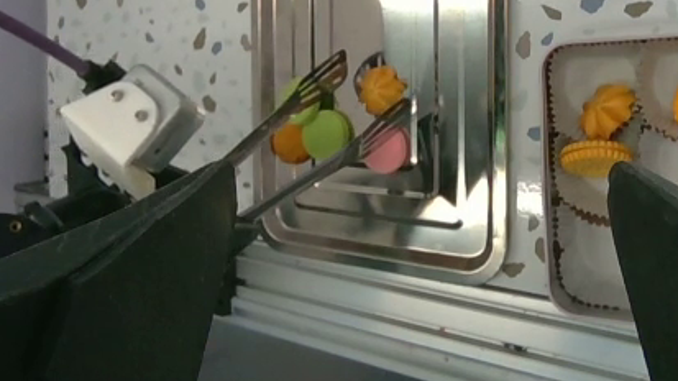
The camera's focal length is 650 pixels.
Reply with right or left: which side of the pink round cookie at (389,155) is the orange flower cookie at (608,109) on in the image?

Right

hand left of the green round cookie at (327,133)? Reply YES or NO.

NO

